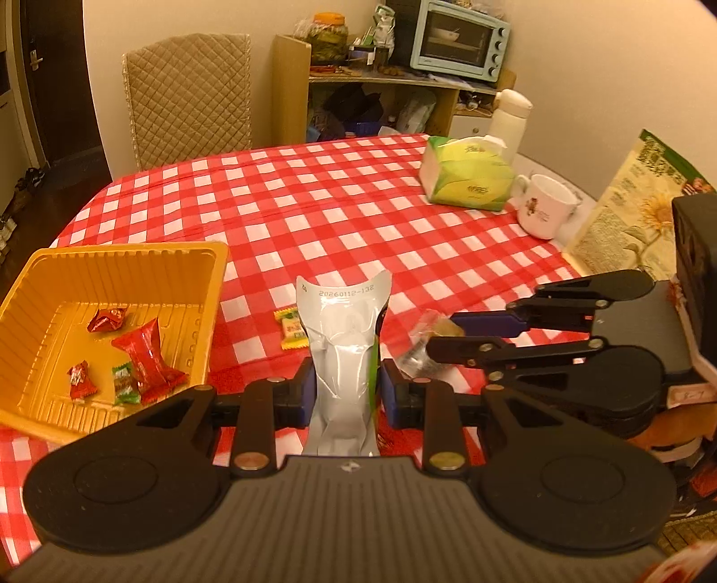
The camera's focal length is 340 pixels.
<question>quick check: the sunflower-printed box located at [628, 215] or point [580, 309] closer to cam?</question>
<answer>Between the sunflower-printed box located at [628, 215] and point [580, 309], the one more in the foreground is point [580, 309].</answer>
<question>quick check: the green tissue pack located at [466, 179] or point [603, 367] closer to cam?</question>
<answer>Between the green tissue pack located at [466, 179] and point [603, 367], the one more in the foreground is point [603, 367].</answer>
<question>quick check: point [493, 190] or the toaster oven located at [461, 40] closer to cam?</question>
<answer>Between point [493, 190] and the toaster oven located at [461, 40], the one more in the foreground is point [493, 190].</answer>
